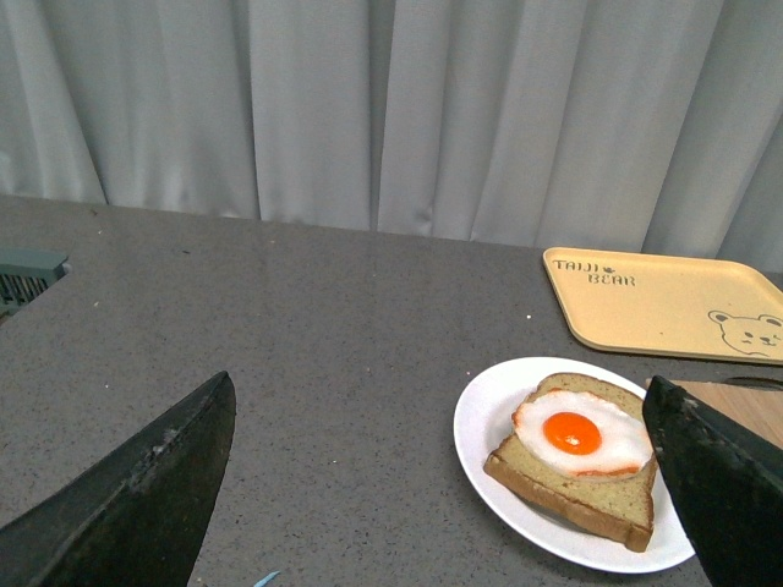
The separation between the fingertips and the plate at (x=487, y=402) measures 34.6 centimetres.
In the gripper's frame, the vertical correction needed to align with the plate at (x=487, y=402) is 22.7 centimetres down.
